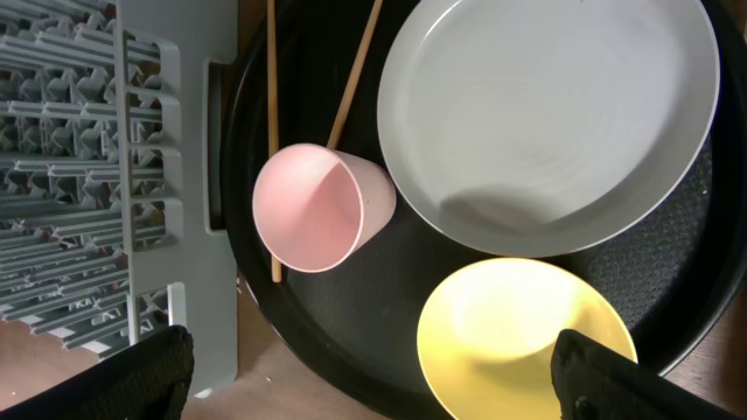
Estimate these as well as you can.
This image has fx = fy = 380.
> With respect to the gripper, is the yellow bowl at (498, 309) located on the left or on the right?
right
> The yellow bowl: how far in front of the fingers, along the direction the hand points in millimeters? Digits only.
141
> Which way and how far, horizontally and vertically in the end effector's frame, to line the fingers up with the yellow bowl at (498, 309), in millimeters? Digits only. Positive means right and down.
90, 103
